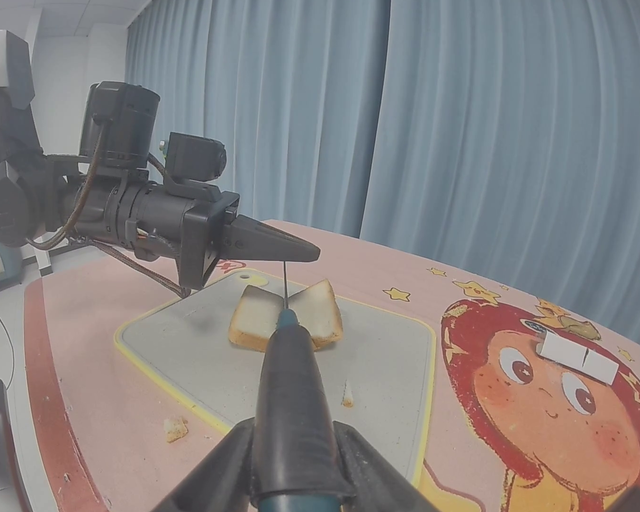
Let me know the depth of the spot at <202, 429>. 11.0 cm.
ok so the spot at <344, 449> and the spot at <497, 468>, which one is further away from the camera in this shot The spot at <497, 468>.
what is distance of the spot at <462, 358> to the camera 20.5 cm.
